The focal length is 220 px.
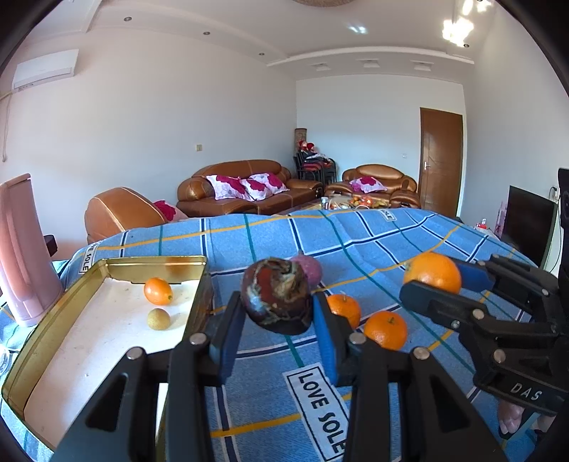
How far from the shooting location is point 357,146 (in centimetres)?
371.0

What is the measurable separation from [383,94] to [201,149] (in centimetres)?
345.3

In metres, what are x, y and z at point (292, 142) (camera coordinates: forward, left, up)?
(4.207, -0.292, 2.108)

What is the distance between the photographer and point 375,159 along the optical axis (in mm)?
3627

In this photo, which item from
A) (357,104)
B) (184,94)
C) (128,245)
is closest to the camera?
(128,245)

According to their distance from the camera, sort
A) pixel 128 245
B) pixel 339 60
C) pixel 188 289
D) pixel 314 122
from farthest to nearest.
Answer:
pixel 314 122 → pixel 339 60 → pixel 128 245 → pixel 188 289

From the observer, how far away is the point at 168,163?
7.453ft

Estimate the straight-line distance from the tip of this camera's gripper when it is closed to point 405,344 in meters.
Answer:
0.165

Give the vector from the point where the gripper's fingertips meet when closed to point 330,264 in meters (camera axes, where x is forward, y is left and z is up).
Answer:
(0.217, -0.085, 0.001)

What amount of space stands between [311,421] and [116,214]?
49.68 inches

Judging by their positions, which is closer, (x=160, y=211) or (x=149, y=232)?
(x=149, y=232)

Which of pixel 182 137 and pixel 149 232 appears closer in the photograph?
pixel 149 232

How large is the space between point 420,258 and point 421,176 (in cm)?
431.8

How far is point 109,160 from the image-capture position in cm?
164.5

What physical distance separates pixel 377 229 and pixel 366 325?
26.9 cm

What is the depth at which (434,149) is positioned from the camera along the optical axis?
2979mm

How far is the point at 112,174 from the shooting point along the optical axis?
172.2 cm

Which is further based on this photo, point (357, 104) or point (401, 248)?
point (357, 104)

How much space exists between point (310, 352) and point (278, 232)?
21.8 cm

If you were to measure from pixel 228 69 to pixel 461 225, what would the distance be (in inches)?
140.12

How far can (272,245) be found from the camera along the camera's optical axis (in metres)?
0.358

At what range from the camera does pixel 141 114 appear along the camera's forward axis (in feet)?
5.800

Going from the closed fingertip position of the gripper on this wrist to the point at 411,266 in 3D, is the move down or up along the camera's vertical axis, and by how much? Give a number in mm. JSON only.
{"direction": "up", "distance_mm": 21}

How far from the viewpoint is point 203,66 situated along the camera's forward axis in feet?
7.016

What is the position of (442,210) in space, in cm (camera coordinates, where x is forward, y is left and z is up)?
(327.6, -315.5, 63.7)

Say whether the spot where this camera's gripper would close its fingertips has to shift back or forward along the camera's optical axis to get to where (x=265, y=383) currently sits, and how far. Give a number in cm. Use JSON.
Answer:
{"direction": "forward", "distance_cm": 3.0}

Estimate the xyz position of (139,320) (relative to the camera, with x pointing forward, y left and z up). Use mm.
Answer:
(217, 171, -95)
